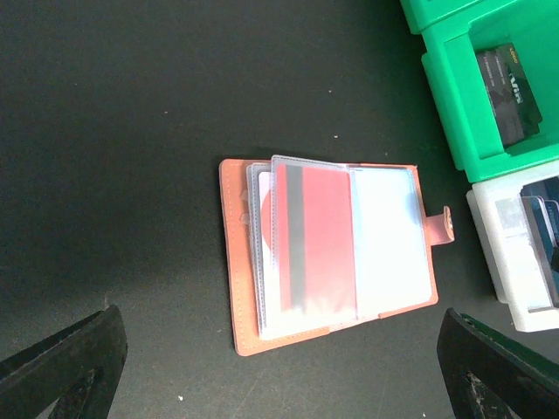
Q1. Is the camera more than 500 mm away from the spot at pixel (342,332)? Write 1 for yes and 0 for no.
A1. 0

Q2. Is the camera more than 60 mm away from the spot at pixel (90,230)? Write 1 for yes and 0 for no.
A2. 1

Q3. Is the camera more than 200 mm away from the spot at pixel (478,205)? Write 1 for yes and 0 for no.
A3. 1

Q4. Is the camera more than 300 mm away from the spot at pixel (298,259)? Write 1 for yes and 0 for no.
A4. 0

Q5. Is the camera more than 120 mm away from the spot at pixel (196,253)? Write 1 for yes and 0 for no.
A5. 1

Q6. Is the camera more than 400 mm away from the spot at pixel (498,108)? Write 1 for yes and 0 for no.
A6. 0

